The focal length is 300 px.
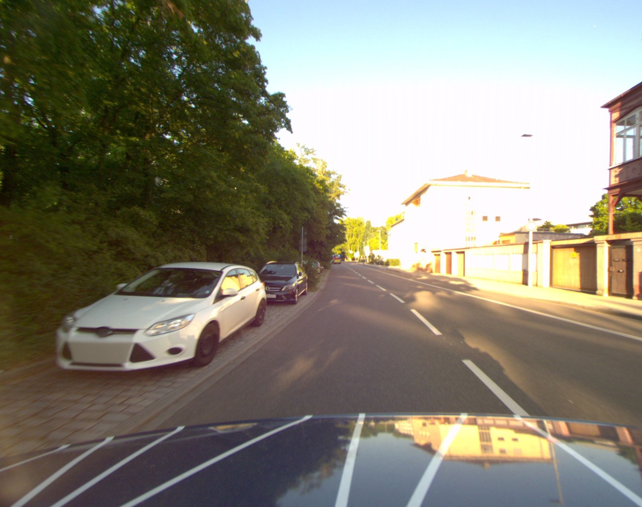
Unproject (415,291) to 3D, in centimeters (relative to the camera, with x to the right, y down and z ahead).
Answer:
(487, 194, 1476)

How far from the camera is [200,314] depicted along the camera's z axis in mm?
4747

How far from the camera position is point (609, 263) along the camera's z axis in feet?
36.1

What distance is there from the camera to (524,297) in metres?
12.4

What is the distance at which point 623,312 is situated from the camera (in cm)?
797

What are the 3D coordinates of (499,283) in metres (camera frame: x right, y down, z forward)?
(11.88, 1.99, 18.45)

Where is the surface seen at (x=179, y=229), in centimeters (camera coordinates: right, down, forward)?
(-428, -72, 1011)

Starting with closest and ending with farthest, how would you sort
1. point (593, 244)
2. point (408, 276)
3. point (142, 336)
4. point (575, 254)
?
point (142, 336) → point (593, 244) → point (575, 254) → point (408, 276)

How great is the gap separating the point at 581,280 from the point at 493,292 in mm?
3899

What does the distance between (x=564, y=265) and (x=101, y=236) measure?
1858 cm

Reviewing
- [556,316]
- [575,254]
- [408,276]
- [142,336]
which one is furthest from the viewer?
[408,276]

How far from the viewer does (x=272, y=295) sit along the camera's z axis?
10.1 metres

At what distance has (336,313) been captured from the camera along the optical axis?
9.50 m

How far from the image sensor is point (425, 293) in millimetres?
13915

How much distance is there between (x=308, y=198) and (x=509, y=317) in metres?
17.2

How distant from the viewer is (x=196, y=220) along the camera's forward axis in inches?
445

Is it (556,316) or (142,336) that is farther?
(556,316)

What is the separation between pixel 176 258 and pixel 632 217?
44.6 metres

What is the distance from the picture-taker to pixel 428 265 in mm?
34485

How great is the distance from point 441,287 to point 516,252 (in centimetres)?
532

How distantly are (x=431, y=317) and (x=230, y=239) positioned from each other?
6685mm

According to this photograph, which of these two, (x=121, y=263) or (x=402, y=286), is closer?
(x=121, y=263)

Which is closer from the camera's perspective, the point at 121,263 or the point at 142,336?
the point at 142,336
